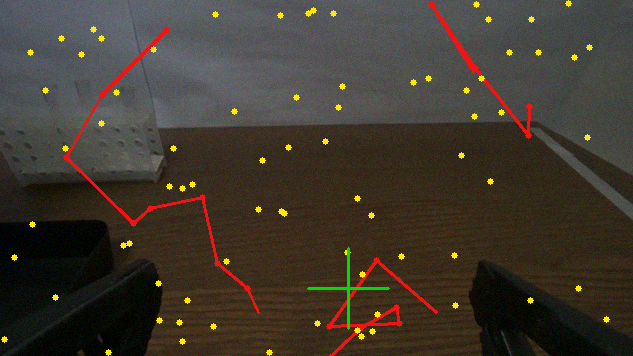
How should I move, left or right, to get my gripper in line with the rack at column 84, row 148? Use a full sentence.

To line up with the rack at column 84, row 148, the gripper must shift left.

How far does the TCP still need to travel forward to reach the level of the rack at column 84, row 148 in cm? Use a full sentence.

In the gripper's forward direction, the gap from the tips to the rack at column 84, row 148 measures 28.4 centimeters.

